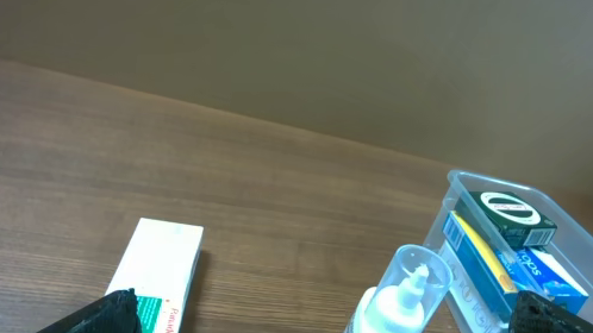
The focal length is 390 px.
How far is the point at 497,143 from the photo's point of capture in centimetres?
66.4

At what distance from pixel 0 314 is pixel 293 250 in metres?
0.220

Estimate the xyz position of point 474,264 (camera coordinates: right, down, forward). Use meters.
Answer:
(0.160, 0.088, 0.334)

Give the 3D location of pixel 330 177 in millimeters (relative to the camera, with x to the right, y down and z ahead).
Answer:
(46, 15, 516)

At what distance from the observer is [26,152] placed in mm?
397

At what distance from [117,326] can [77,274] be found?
0.241 metres

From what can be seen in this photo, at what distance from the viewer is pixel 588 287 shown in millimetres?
340

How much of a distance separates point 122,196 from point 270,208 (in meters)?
0.145

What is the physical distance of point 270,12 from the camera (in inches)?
21.08

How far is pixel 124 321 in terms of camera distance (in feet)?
0.301

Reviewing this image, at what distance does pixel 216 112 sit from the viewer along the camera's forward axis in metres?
0.594

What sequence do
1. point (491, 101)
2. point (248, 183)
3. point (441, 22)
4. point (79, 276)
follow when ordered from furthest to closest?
1. point (491, 101)
2. point (441, 22)
3. point (248, 183)
4. point (79, 276)

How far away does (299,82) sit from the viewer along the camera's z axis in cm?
59.0

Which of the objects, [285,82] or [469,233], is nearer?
[469,233]

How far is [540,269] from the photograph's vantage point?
0.317 m

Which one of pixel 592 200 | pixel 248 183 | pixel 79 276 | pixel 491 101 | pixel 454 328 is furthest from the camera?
pixel 592 200

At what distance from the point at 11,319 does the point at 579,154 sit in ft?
2.759

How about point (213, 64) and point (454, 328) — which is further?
point (213, 64)

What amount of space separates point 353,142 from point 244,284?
0.372 m

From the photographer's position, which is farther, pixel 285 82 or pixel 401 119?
pixel 401 119

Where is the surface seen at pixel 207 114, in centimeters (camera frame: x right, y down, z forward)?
(-12.8, -7.6, 57.9)

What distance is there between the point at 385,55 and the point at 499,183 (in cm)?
26.7

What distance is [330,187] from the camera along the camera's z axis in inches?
19.60
